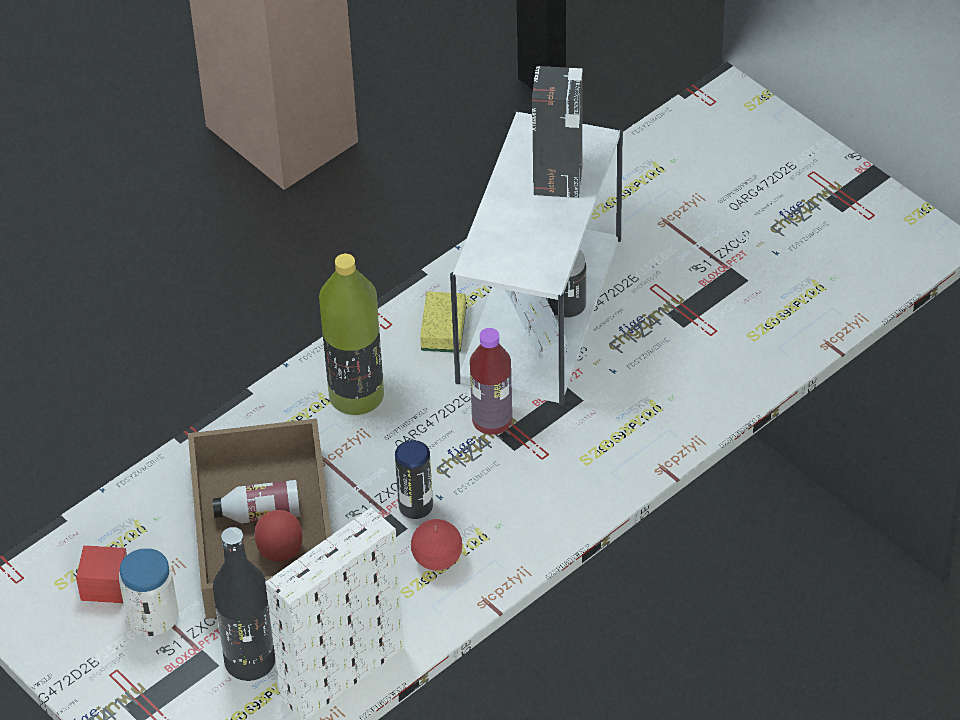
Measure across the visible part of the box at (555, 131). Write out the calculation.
Physical size ~ 7.6 cm
Edge pixels: (532, 131), (582, 131)
Size in the image = 582 - 532 = 50 px
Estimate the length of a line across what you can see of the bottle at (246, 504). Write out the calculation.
Physical size ~ 13.0 cm
Edge pixels: (213, 508), (297, 498)
Size in the image = sqrt((297 - 213)**2 + (508 - 498)**2) = 85 px
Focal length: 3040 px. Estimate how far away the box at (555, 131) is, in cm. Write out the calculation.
Depth = focal length * physical size / size in the image = 3040 * 7.6 / 50 = 462.1 cm
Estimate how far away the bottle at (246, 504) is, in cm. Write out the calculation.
Depth = focal length * physical size / size in the image = 3040 * 13.0 / 85 = 464.9 cm
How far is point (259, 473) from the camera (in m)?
4.705
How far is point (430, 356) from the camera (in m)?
4.856
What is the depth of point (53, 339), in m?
6.120
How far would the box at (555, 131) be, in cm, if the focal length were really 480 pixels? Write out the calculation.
Depth = focal length * physical size / size in the image = 480 * 7.6 / 50 = 73.0 cm
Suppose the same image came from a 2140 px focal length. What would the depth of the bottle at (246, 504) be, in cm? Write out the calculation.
Depth = focal length * physical size / size in the image = 2140 * 13.0 / 85 = 327.3 cm
